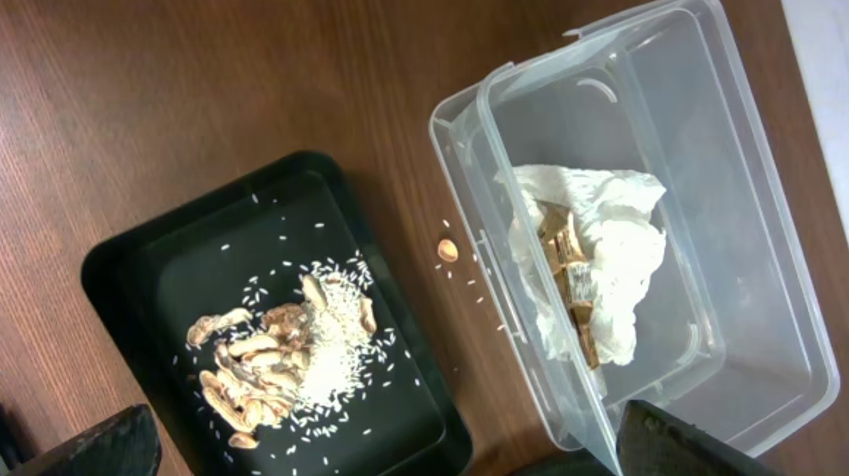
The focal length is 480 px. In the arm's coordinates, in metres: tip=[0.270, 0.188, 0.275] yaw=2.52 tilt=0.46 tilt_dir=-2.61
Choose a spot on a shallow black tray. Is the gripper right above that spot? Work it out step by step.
Shallow black tray: at (167, 273)
Going straight down, the gripper lands at: (320, 290)
Error right in the picture ≈ -0.113 m
Error up in the picture ≈ 0.014 m
Picture right, in the arm's axes = (cos(yaw), sin(yaw)) = (cos(2.52), sin(2.52)) = (-0.813, 0.582)
Picture up, in the arm's axes = (-sin(yaw), cos(yaw)) = (-0.582, -0.813)
Move = error right · picture right + error up · picture up = -0.113 · (-0.813, 0.582) + 0.014 · (-0.582, -0.813) = (0.084, -0.077) m
New position = tip + move = (0.270, 0.188) + (0.084, -0.077) = (0.354, 0.111) m
Length of the move = √(0.084² + (-0.077)²) = 0.114 m
Lined up (within 0.02 m)? 0.114 ≥ 0.02, so no
